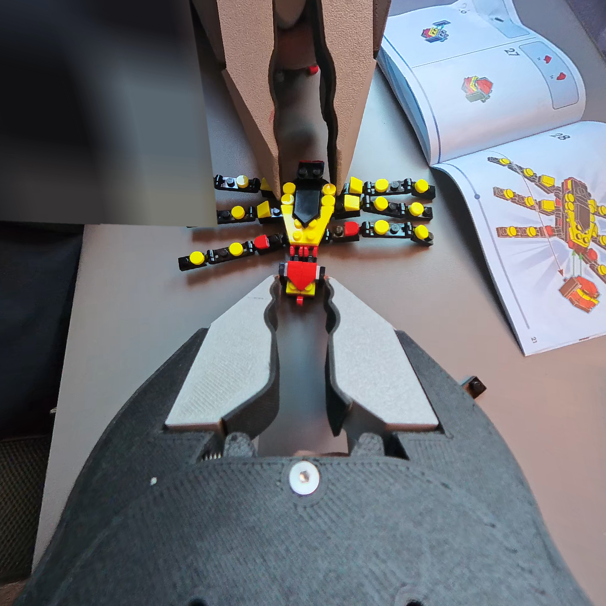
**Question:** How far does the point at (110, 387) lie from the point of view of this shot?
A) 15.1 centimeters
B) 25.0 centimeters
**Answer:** A

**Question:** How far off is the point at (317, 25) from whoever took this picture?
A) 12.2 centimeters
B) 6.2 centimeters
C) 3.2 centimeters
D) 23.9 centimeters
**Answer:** A

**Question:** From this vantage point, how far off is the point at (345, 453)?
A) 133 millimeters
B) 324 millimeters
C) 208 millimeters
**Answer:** A

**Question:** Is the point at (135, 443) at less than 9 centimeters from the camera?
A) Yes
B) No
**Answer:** A

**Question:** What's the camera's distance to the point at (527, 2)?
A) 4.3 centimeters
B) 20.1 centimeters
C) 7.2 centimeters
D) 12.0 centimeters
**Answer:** B

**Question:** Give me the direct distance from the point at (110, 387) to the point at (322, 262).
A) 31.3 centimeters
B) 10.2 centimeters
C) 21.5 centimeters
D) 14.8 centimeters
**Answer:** D

